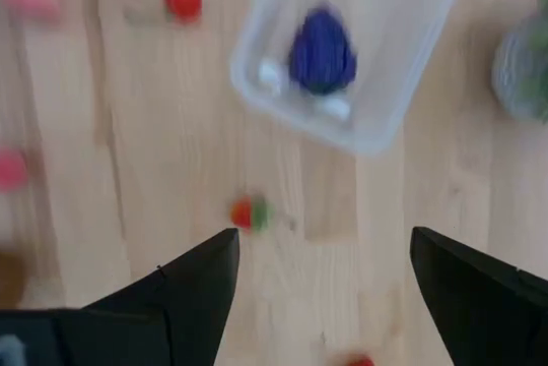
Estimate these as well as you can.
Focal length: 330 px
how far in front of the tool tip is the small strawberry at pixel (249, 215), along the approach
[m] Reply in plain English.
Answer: About 0.135m, forward only.
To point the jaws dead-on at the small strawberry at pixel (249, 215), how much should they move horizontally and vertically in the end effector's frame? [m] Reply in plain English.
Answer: To center the small strawberry at pixel (249, 215) on the tool axis, the gripper moves 0.045m left and 0.056m down.
